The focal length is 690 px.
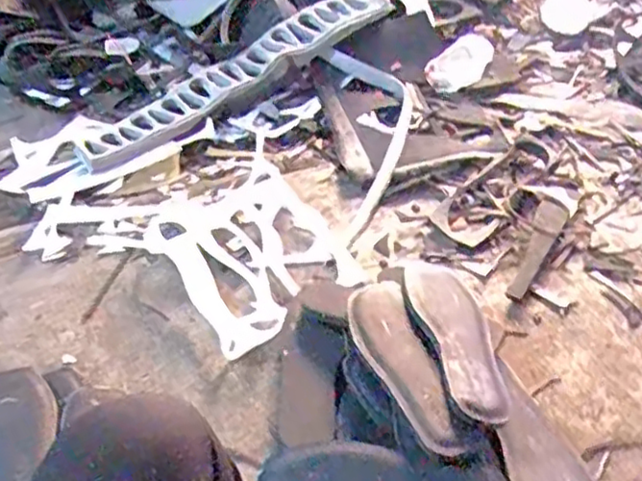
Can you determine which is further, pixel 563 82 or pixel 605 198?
pixel 563 82

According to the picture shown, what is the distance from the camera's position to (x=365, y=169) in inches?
45.03

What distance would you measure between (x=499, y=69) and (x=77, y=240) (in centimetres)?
84.7

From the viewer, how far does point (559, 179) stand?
3.573 ft

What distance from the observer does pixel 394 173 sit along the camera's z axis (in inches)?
43.79

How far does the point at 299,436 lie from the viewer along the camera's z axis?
75.8 cm

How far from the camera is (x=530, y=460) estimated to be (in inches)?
27.51

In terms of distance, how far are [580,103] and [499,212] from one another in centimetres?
35.2

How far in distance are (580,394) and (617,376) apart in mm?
59

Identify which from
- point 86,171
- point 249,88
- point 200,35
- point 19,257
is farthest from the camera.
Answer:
point 200,35

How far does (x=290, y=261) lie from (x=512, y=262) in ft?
1.04

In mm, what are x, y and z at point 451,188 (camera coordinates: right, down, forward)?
(206, -83, 1086)

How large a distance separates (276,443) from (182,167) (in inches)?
23.59

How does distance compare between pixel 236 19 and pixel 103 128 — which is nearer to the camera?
pixel 103 128

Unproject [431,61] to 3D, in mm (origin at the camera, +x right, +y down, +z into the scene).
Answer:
(218, -355, 1358)

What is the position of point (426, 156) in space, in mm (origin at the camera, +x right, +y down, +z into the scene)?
(176, -141, 1149)

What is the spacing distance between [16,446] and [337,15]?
102.6cm

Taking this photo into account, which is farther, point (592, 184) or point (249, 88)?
point (249, 88)

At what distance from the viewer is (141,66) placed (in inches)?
58.72

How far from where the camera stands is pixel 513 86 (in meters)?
1.30

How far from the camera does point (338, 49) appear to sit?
143.4 centimetres

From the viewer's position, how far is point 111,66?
1411 mm

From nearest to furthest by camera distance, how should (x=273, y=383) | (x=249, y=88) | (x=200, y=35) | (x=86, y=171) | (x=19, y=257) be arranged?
(x=273, y=383) → (x=19, y=257) → (x=86, y=171) → (x=249, y=88) → (x=200, y=35)
